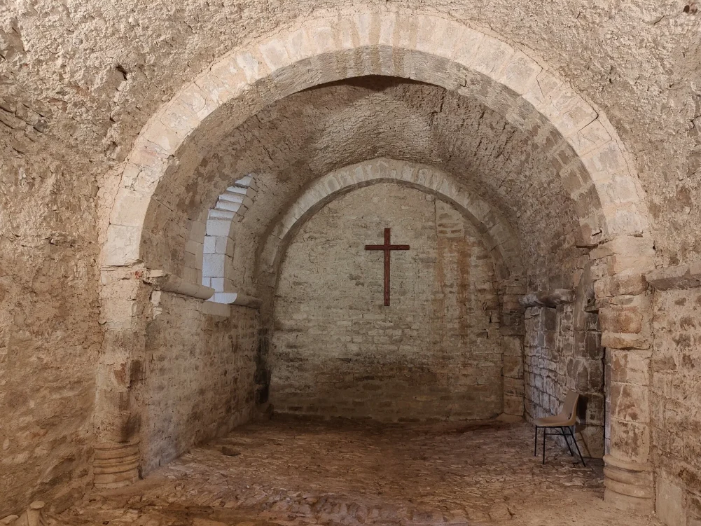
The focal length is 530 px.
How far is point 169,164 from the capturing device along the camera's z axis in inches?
152

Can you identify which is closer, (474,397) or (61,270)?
(61,270)

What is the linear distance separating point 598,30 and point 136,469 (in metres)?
4.13

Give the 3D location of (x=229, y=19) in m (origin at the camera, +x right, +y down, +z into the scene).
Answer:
(-0.79, -1.58, 3.47)

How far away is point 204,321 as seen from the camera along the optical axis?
16.7 ft

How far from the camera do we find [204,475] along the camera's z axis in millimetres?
4135

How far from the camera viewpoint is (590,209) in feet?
12.4

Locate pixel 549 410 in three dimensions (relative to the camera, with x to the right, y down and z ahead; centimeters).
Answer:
(208, 154, 556)

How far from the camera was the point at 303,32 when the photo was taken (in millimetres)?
3690

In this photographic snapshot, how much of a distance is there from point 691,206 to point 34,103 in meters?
3.79

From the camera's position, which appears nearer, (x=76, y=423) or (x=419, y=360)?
(x=76, y=423)

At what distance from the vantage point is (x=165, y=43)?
134 inches

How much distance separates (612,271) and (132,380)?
3.38 metres

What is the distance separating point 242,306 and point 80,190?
9.33 ft

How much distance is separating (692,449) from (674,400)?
0.29 meters

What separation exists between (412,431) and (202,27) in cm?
490

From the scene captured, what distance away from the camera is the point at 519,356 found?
6819 mm

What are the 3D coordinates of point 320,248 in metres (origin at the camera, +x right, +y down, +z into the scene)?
(-0.42, -0.20, 7.38)

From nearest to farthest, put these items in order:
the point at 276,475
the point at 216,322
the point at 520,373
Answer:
the point at 276,475 → the point at 216,322 → the point at 520,373

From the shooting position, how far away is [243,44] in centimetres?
373

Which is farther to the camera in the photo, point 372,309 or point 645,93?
point 372,309

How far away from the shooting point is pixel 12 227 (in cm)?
303

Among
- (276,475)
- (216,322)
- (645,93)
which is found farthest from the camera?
(216,322)
